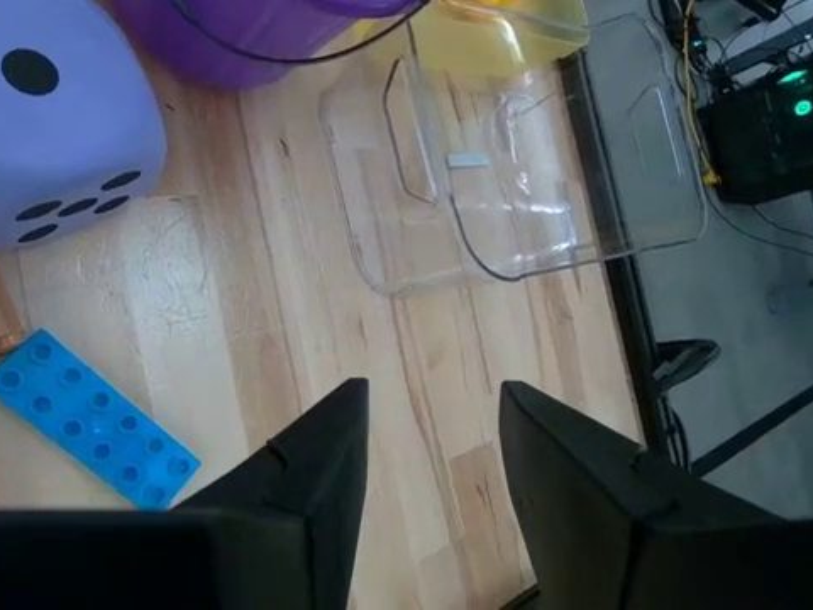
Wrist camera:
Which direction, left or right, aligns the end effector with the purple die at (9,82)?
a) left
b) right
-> a)
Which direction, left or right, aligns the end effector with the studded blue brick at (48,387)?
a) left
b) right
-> a)
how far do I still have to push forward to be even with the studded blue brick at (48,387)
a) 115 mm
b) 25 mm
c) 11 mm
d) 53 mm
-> a)
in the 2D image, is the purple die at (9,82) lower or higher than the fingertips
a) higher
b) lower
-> a)
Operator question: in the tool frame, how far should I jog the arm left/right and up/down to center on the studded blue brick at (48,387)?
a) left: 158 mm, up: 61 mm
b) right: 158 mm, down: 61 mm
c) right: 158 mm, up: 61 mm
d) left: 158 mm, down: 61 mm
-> d)
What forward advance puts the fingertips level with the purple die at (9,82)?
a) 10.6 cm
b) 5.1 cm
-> a)
